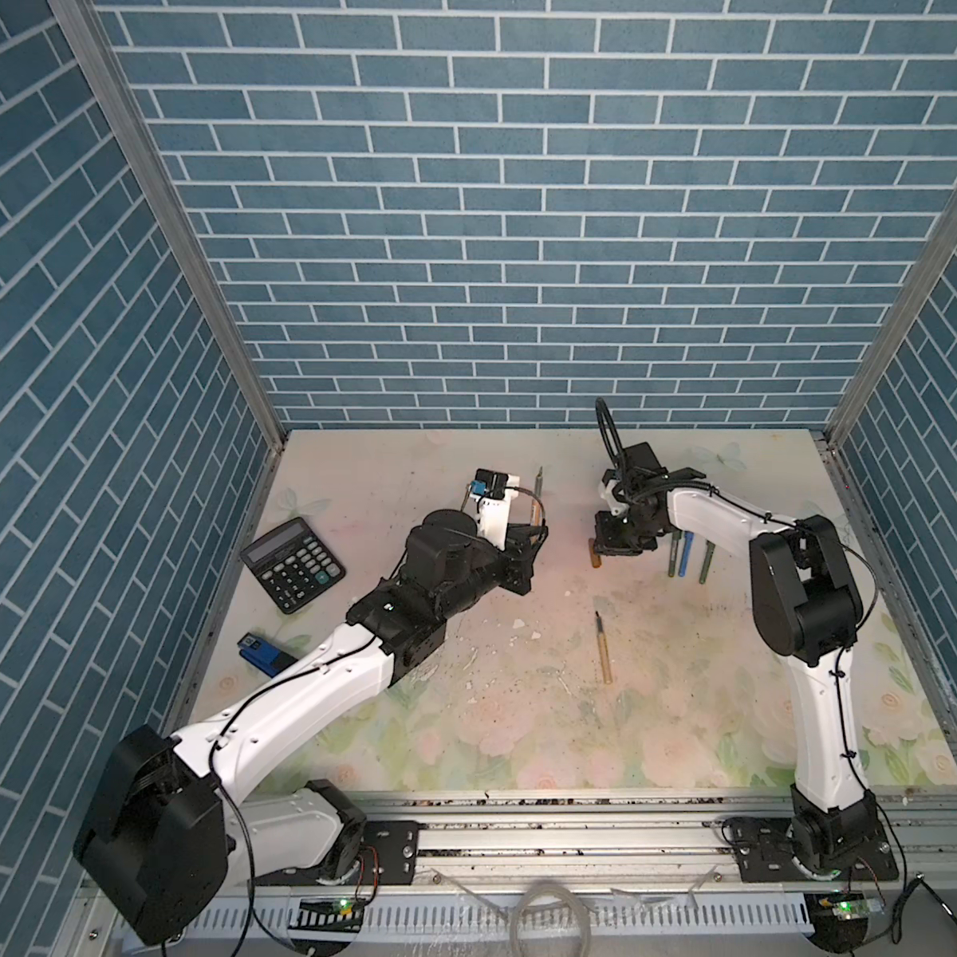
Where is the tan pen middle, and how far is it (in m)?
(600, 632), 0.949 m
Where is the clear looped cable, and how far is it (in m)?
(563, 890), 0.740 m
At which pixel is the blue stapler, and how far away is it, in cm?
(254, 649), 89.2 cm
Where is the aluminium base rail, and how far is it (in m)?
(553, 867), 0.746 m
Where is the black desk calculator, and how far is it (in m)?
(290, 562), 1.007 m
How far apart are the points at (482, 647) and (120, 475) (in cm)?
56.9
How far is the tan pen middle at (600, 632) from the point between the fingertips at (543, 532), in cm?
26.4
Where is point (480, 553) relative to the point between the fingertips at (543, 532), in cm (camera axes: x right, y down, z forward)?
-7.4, 1.7, -9.9
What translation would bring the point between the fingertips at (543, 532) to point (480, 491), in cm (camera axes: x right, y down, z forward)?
-7.3, -5.5, -11.3
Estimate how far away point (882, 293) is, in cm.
102.2
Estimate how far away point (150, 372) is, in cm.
86.4
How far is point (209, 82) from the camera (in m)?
0.778
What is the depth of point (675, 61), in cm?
75.6
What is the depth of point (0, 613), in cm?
61.6
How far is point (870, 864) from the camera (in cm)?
72.3
